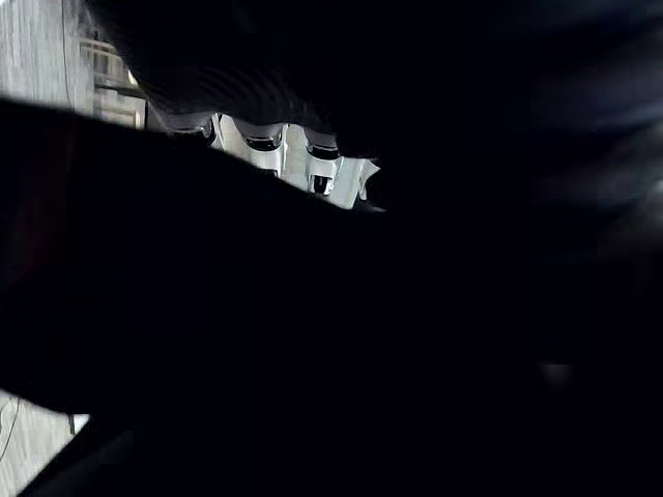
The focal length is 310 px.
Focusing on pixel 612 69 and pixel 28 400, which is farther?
pixel 28 400

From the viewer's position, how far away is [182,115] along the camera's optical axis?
66 mm

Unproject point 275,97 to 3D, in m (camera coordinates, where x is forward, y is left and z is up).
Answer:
(0.057, 0.012, 0.029)

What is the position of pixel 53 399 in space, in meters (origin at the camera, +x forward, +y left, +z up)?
(0.065, 0.060, -0.030)

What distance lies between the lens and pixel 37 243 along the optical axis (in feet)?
0.21

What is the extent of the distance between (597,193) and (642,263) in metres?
0.02

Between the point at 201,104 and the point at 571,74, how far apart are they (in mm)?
64

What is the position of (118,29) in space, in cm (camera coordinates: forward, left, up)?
(5.7, 4.1, 4.2)

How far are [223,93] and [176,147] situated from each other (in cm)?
1.8

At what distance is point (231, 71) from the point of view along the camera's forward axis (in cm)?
5.6

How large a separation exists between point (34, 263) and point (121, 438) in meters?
0.04

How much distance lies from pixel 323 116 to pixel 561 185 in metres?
0.04

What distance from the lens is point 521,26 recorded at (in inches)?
1.69

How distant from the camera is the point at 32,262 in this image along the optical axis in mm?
65

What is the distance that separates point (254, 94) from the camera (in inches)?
2.27

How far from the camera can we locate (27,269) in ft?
0.21

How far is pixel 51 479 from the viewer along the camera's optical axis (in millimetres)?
51

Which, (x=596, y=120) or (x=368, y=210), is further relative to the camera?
(x=368, y=210)

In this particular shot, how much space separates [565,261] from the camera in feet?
0.20

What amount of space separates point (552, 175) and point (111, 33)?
10.0 cm
